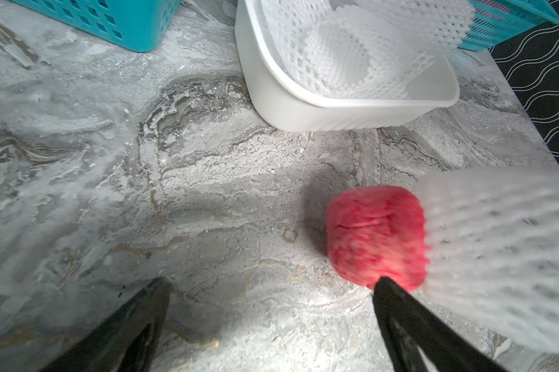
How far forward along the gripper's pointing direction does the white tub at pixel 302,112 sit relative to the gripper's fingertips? 106 millimeters
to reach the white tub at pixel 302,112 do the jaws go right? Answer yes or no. yes
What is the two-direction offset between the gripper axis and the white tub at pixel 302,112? right: 23 millimeters / up: 51 millimeters
